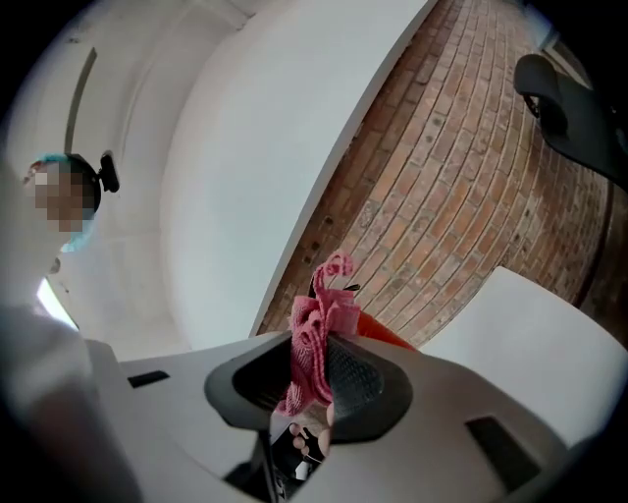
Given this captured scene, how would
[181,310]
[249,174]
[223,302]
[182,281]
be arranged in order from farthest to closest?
[181,310]
[182,281]
[223,302]
[249,174]

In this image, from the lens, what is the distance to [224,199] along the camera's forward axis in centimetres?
63.1

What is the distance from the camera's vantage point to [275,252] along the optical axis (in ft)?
1.809

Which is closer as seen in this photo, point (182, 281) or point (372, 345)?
point (372, 345)

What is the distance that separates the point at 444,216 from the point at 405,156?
9.52 inches

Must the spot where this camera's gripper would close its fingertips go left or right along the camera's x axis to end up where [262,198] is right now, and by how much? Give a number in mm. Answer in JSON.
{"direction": "left", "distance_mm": 177}

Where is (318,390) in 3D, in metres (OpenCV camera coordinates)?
(0.005, 0.090, 0.082)

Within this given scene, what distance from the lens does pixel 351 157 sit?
48.0 cm

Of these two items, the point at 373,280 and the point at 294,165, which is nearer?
the point at 294,165

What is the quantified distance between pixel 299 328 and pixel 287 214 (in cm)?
44.8

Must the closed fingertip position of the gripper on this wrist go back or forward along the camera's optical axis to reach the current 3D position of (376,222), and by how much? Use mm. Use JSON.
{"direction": "forward", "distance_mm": 391}

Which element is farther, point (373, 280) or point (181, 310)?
point (181, 310)

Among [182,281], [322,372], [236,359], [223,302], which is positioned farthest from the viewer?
[182,281]

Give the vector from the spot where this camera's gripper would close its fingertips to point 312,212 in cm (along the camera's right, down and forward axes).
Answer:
(1.3, -22.9, 43.7)

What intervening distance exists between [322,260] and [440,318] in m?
0.537

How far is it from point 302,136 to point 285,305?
2.516 feet

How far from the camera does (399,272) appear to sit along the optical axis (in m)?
0.493

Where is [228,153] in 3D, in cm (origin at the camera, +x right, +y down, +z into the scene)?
(-39.4, -50.3, 56.4)

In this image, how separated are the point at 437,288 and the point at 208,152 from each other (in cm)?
127.6

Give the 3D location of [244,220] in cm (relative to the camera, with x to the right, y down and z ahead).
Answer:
(-28.2, -16.6, 59.2)

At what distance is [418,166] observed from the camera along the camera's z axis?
387 millimetres

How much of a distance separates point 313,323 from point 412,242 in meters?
0.511

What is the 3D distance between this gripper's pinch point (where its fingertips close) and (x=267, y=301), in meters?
0.662

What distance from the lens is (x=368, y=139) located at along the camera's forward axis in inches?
17.20

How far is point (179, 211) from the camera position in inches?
37.02

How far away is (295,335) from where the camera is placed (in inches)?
3.79

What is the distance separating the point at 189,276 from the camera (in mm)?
1045
